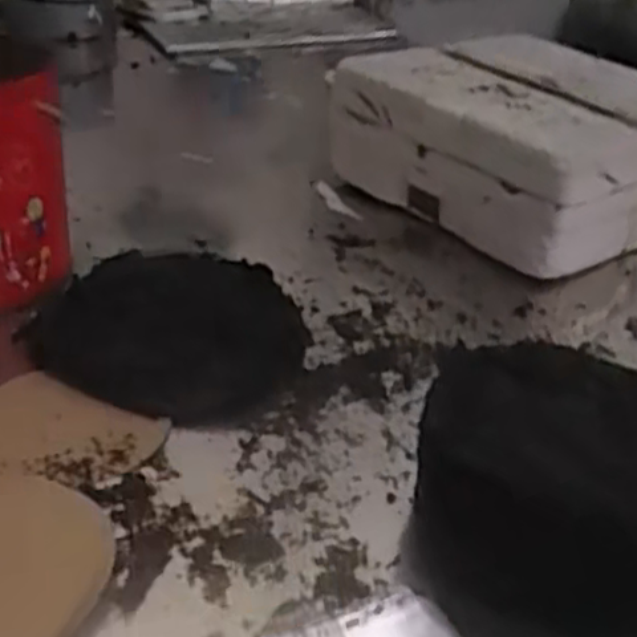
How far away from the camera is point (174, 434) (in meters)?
0.675

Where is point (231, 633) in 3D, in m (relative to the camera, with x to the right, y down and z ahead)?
(-0.050, 0.181, 0.526)

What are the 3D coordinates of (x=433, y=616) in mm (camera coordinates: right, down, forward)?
(67, 174, 532)

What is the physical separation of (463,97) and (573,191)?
0.174 meters

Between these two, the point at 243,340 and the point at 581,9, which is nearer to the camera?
the point at 243,340

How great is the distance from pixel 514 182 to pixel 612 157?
90 millimetres

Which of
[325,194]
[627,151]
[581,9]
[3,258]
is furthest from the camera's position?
[581,9]

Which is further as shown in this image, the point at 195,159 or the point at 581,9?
the point at 581,9

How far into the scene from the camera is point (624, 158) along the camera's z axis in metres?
0.856

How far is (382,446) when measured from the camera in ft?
2.218

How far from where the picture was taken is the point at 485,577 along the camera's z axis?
1.773 ft

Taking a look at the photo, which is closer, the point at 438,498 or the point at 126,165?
the point at 438,498

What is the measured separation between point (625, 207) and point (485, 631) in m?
0.499

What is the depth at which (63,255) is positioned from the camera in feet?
2.589

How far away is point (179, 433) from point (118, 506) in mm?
88

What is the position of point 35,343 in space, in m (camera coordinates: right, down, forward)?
(-0.232, 0.021, 0.768)

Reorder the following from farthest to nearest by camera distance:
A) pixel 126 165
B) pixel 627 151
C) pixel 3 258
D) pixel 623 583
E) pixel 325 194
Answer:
pixel 126 165
pixel 325 194
pixel 627 151
pixel 3 258
pixel 623 583

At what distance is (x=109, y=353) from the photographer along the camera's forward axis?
0.760 m

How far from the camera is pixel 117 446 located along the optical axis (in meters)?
0.654

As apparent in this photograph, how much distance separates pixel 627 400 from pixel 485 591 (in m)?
0.170

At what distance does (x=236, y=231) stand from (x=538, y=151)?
567mm

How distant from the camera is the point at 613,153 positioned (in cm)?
85.1

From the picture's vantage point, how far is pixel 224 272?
2.705 feet
